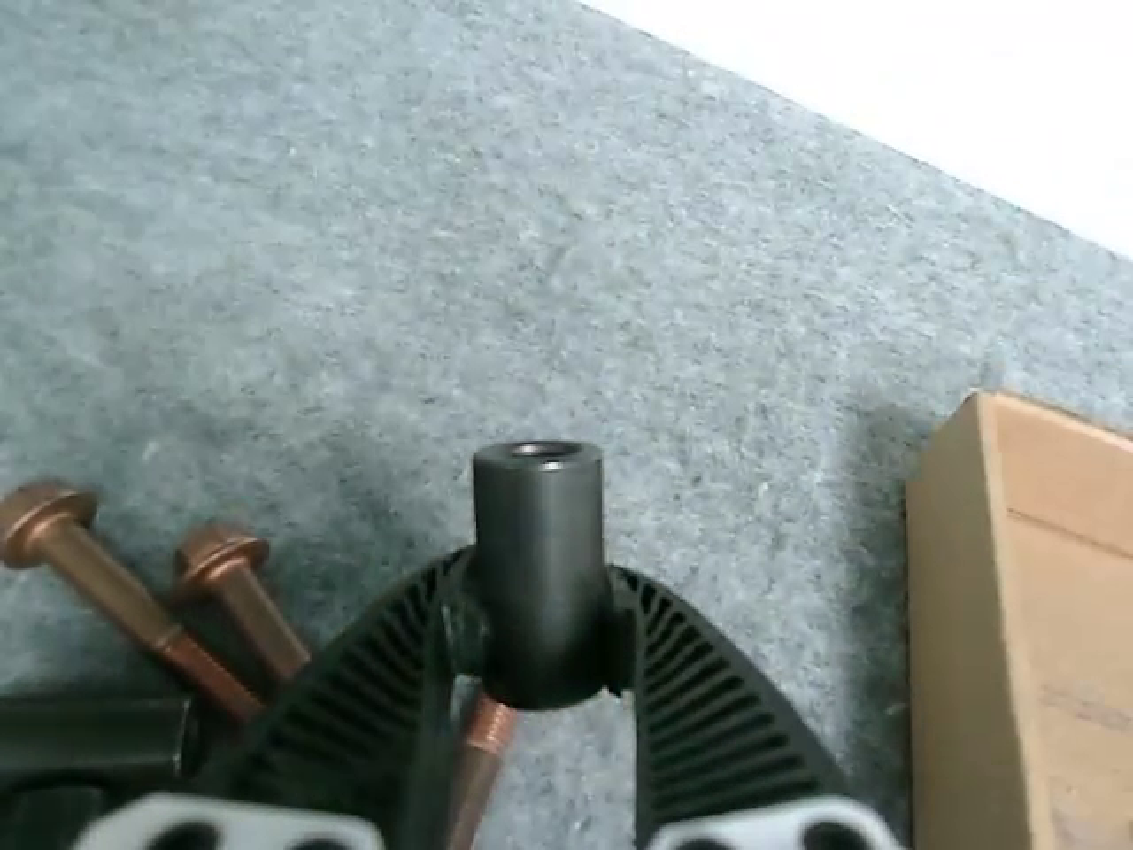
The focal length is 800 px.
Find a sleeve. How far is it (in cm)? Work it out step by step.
Position in the image: (537, 569)
Edges: (471, 575), (608, 575)
Apparent span = 608 - 471 = 137 px
Real span ≈ 2.0 cm
Depth = focal length · real span / apparent span = 800 · 2.0 / 137 = 11.7 cm
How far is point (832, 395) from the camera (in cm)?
26.5
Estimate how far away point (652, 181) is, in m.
0.316
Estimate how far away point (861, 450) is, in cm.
25.2
